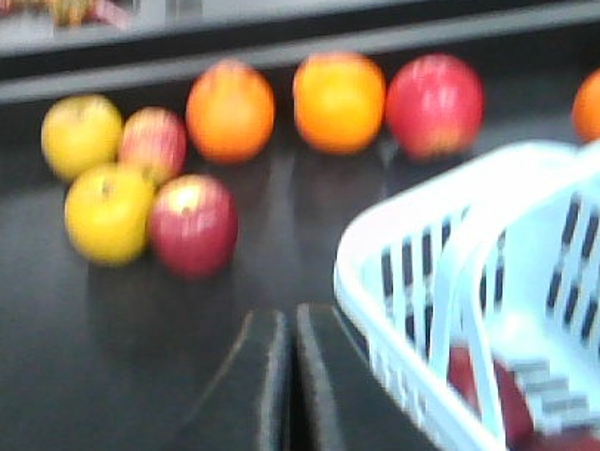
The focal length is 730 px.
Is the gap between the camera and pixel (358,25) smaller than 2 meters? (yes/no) Yes.
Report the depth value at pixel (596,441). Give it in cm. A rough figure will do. Close to 43 centimeters.
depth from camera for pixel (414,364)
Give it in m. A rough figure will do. Its depth is about 0.39 meters.
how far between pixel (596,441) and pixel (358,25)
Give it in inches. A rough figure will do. About 22 inches.
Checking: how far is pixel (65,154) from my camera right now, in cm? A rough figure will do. Looks like 71 centimeters.
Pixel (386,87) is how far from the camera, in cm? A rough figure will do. Pixel (386,87) sits about 80 centimeters away.
